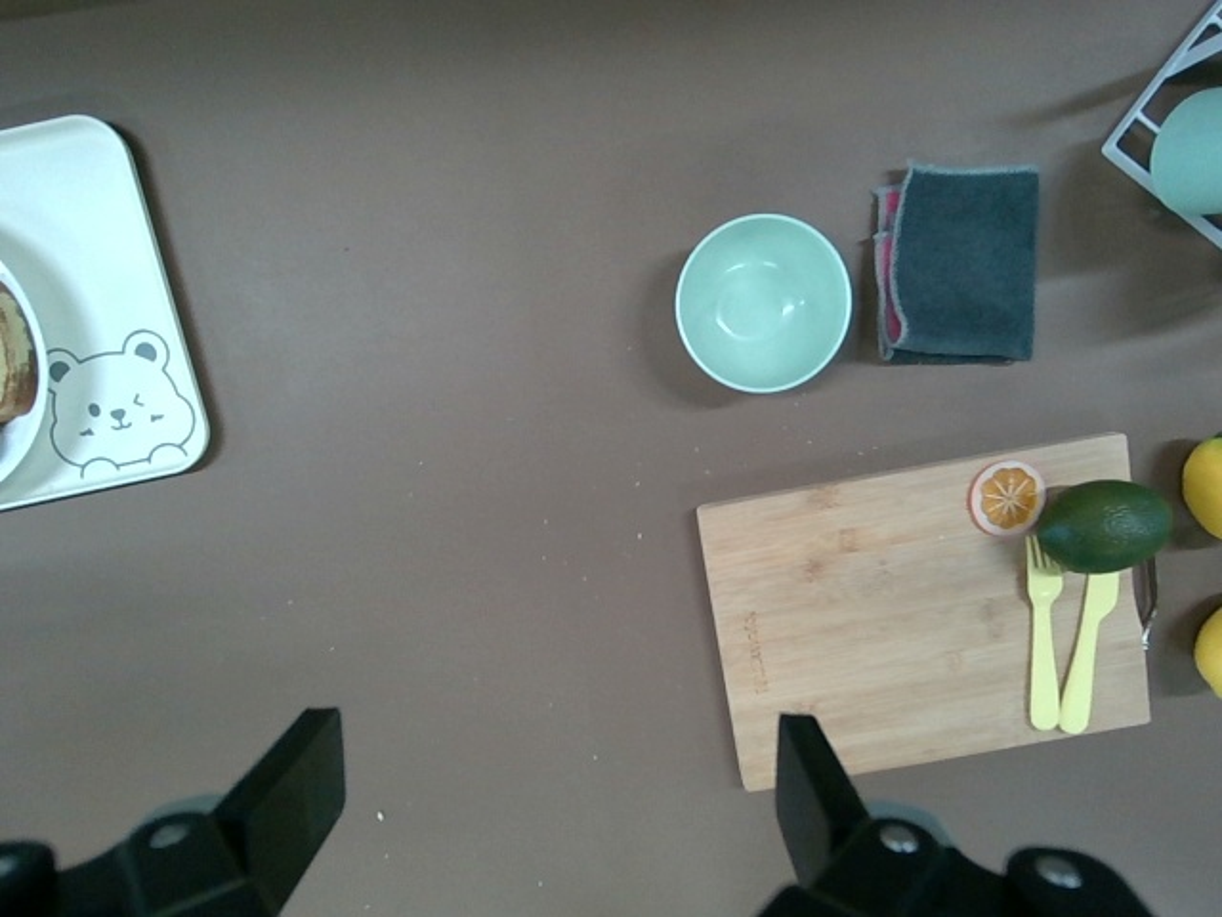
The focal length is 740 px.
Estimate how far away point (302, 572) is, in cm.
58.6
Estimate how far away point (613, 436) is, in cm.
56.9
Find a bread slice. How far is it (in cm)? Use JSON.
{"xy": [20, 363], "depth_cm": 53.6}
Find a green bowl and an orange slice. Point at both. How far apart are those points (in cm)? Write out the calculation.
Green bowl: pixel (766, 295), depth: about 53.7 cm
Orange slice: pixel (1007, 491), depth: about 55.2 cm
Gap in the image plane: about 23.4 cm
Depth gap = 55.2 - 53.7 = 1.5 cm
Total distance = sqrt(gap in the image plane^2 + depth gap^2) = sqrt(23.4^2 + 1.5^2) = 23.4 cm
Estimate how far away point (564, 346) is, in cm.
56.0
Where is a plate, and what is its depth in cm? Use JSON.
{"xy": [20, 434], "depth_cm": 56.7}
